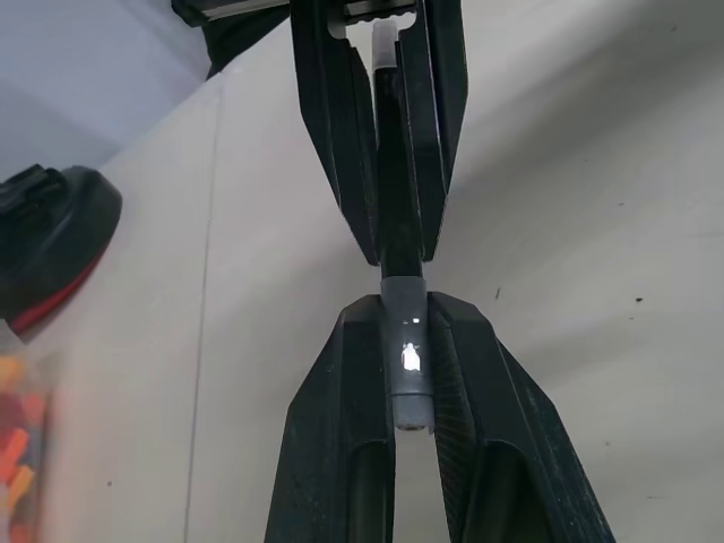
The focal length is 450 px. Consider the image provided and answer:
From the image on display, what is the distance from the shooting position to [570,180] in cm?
19.1

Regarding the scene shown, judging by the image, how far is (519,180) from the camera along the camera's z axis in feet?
0.674

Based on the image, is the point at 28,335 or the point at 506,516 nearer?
the point at 506,516

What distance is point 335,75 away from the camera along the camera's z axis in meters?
0.097

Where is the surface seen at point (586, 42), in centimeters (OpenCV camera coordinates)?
(11.6, -12.0, 22.9)

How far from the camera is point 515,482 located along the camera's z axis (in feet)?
0.196

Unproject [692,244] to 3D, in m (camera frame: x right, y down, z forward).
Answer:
(0.113, -0.010, 0.152)

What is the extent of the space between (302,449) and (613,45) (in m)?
0.246

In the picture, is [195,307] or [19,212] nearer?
[195,307]

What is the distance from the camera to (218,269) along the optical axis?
0.312 metres

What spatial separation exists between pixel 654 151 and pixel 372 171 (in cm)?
14.1

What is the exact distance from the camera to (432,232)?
0.099m

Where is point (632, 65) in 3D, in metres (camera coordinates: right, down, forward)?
(0.125, -0.097, 0.205)

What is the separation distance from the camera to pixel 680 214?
0.523ft

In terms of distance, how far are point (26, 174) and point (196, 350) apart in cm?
35.6

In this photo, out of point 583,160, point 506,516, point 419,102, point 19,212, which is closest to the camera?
point 506,516

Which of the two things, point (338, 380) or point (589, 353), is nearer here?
point (338, 380)

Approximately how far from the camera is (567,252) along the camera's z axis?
0.174 meters

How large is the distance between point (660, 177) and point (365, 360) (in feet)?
0.521

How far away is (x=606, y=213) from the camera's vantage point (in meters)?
0.174

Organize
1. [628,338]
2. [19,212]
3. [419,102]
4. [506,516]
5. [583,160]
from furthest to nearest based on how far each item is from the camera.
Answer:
[19,212] > [583,160] > [628,338] > [419,102] > [506,516]
